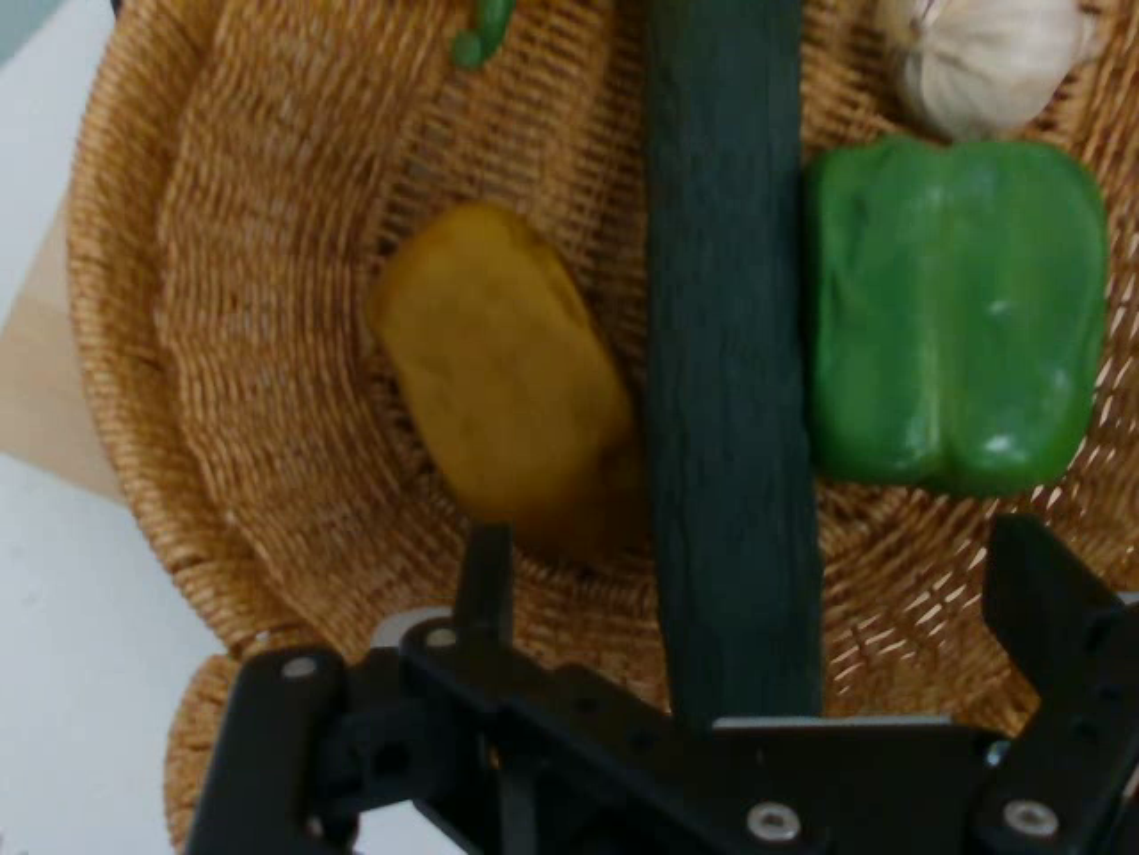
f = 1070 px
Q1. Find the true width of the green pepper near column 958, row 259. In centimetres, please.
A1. Approximately 6.1cm

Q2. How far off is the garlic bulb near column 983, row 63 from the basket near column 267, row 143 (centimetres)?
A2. Approximately 17.8cm

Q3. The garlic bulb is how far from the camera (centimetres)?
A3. Approximately 26.1cm

